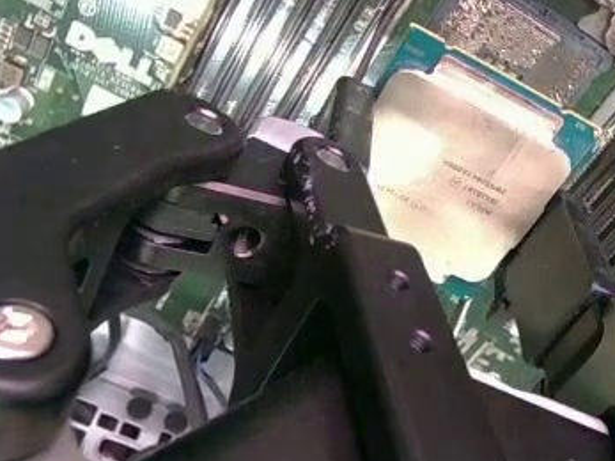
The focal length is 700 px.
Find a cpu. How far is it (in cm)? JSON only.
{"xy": [463, 183], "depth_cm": 14.7}
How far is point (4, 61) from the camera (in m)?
0.206
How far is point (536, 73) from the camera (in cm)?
20.9
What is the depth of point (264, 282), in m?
0.109
